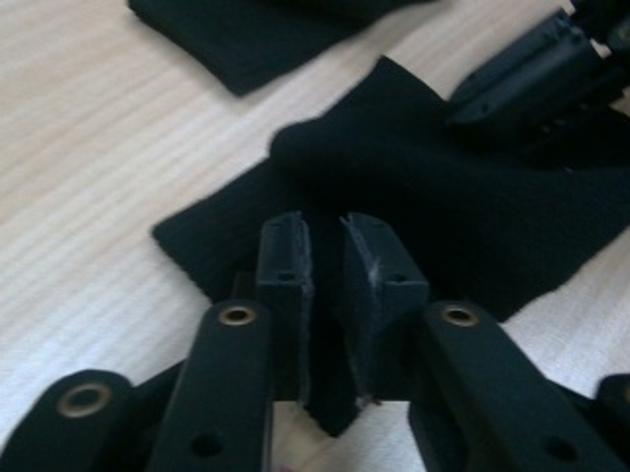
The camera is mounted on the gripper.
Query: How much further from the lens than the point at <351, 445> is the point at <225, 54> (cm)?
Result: 5.1 centimeters
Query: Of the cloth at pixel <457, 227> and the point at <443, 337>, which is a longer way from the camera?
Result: the cloth at pixel <457, 227>
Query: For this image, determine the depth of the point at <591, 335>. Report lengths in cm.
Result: 12.8 centimeters
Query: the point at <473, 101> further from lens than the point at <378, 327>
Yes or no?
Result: yes
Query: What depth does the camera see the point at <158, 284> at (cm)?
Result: 12.2 centimeters
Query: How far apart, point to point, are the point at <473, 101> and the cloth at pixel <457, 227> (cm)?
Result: 4.3 centimeters
